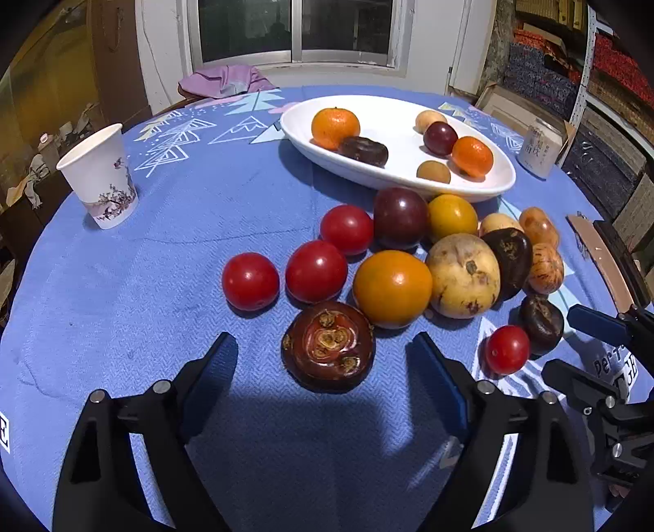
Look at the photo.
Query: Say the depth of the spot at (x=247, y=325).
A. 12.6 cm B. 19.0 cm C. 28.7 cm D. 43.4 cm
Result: A. 12.6 cm
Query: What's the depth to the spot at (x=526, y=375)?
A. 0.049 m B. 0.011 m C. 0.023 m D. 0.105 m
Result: D. 0.105 m
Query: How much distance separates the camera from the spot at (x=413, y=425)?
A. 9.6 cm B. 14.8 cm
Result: A. 9.6 cm
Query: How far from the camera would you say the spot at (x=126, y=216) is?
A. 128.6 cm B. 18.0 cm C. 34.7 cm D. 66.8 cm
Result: B. 18.0 cm
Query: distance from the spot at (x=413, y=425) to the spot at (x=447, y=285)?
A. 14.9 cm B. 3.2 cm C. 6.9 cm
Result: C. 6.9 cm
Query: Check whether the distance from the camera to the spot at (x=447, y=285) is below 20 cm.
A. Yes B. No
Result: A. Yes
